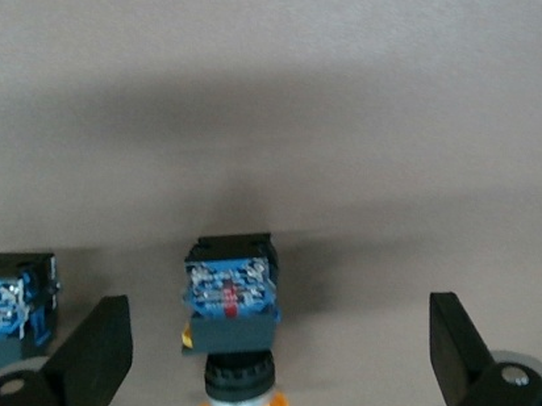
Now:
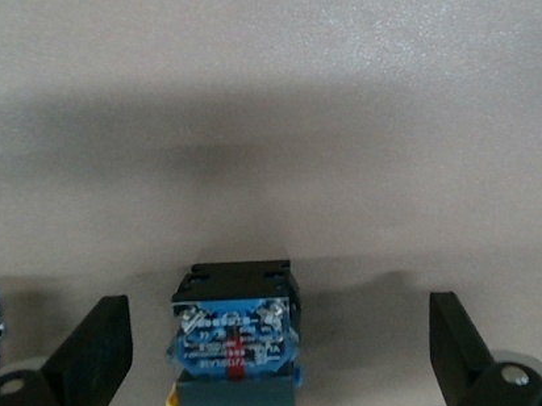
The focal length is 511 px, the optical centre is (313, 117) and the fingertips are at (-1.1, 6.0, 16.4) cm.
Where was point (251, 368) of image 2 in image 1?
[242, 308]
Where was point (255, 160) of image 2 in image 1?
[255, 141]
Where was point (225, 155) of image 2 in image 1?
[227, 139]
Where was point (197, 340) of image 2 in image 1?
[203, 289]
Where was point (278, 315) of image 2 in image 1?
[261, 271]
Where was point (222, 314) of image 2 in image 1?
[221, 271]
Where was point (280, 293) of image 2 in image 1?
[262, 256]
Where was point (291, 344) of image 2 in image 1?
[270, 291]
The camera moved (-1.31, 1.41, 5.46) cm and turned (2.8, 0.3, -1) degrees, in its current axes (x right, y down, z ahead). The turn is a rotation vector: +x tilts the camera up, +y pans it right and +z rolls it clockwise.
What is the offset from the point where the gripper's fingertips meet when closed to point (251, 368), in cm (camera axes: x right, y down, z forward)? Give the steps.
In image 1: (242, 308)
Lens distortion: small
With the camera's turn undone = (242, 308) rotated by (-2.8, -0.3, 1) degrees = (234, 336)
Shift in y = 336 − 368 = -32 px
Pixels from centre = 336 − 117 = 219 px
Depth = (focal length × move down − pixels from centre × move ahead) / shift = (511 × 1.41 − 219 × 5.46) / (-32) = (720.51 − 1195.74) / (-32) = -475.23 / (-32) = 14.9 cm
Right of the camera = (x − centre x) × depth / focal length = (251 − 313) × 14.9 / 511 = -1.8 cm
Down from the camera = (y − centre y) × depth / focal length = (368 − 117) × 14.9 / 511 = 7.3 cm
Offset = (right, down, depth) − fingertips = (-1.8, 7.3, 14.9) − (-1.1, 6.0, 16.4) = (-0.7, 1.3, -1.5) cm
Between the fingers? maybe
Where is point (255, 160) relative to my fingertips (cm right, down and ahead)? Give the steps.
In image 1: (255, 141)
Lens distortion: small
With the camera's turn undone = (255, 141) rotated by (-2.8, -0.3, 1) degrees = (251, 165)
Shift in y = 165 − 160 = 5 px, too small to triangulate
Depth ≈ 16.5 cm
Right of the camera = (x − centre x) × depth / focal length = (255 − 313) × 16.5 / 511 = -1.9 cm
Down from the camera = (y − centre y) × depth / focal length = (160 − 117) × 16.5 / 511 = 1.4 cm
Offset = (right, down, depth) − fingertips = (-1.9, 1.4, 16.5) − (-1.1, 6.0, 16.4) = (-0.8, -4.6, 0.1) cm
Between the fingers? no
